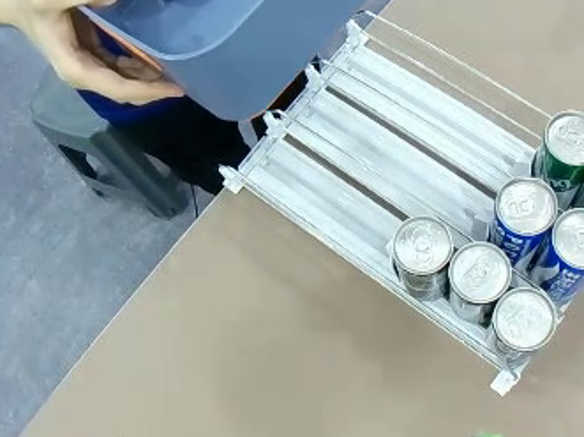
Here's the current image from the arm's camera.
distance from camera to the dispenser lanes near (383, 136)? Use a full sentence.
Seen from the camera, the dispenser lanes near (383, 136) lies at a depth of 69 cm.

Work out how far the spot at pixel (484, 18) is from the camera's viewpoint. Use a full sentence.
From where the picture was taken, the spot at pixel (484, 18) is about 71 cm away.

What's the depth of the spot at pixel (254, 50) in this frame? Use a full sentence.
From where the picture was taken, the spot at pixel (254, 50) is about 42 cm away.

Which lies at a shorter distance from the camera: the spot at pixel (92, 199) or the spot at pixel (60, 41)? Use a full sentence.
In the comparison between the spot at pixel (92, 199) and the spot at pixel (60, 41), the closer to the camera is the spot at pixel (60, 41).

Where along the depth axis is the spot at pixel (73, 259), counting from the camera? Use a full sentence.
The spot at pixel (73, 259) is at a depth of 174 cm.

